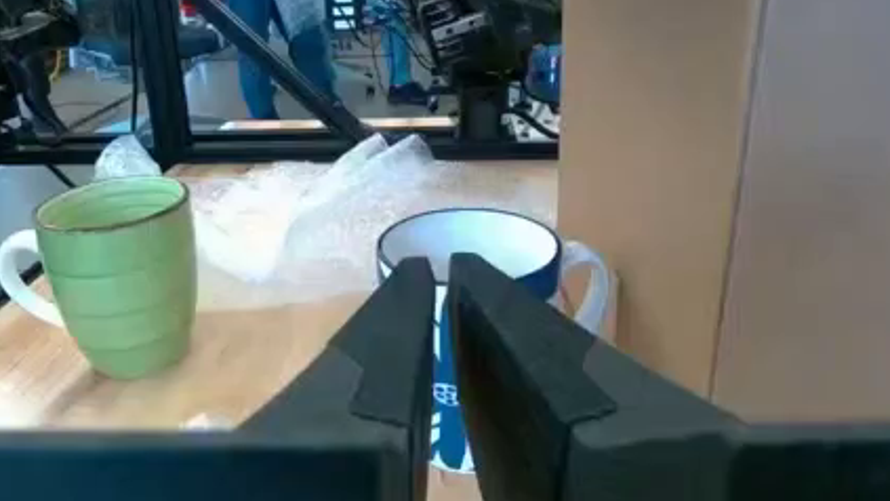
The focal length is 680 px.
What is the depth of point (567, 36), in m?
0.43
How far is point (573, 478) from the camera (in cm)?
5.6
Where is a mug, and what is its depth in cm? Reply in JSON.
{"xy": [112, 236], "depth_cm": 37.2}
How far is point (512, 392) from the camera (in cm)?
7.1
